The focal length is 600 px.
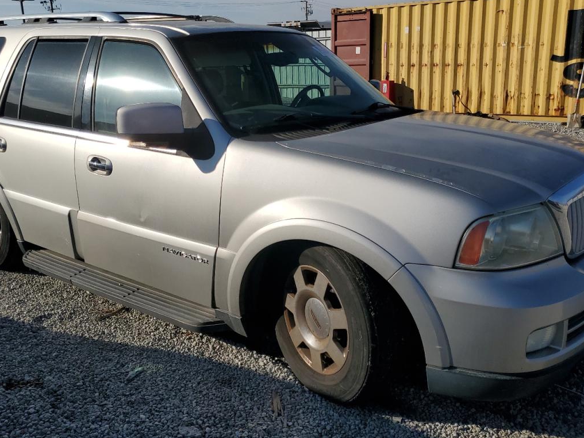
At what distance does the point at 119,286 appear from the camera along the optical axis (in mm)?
3584

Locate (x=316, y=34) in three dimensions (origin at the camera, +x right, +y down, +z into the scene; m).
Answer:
(0.72, -5.45, 17.51)

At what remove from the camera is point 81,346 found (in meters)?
3.50

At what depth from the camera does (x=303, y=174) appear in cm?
269

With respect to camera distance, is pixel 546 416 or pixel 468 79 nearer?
pixel 546 416

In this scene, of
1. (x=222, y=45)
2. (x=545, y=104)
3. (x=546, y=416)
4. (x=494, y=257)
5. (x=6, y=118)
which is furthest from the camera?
(x=545, y=104)

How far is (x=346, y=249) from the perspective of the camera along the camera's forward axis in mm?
2539

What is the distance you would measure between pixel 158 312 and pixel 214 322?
0.34m

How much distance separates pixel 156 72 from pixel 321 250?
1.47 meters

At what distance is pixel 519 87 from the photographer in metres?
12.7

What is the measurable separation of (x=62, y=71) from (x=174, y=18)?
0.94m

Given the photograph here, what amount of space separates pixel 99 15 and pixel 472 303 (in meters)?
3.15

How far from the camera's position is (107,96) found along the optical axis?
3523 mm

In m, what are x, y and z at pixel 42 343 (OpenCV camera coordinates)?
(-1.50, 0.75, 3.55)

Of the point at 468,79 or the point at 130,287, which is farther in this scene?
the point at 468,79

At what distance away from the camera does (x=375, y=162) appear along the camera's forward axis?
2.60 metres

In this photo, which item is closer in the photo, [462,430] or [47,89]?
[462,430]

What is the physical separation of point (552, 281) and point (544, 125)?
11082 mm

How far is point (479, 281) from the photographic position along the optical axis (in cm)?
232

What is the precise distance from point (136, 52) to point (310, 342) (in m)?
1.94

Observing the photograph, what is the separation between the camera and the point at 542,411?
2866 millimetres

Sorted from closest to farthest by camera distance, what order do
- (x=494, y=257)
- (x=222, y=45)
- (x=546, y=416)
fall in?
(x=494, y=257) → (x=546, y=416) → (x=222, y=45)

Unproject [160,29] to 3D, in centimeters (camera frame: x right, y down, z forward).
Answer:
(-77, -111, 344)
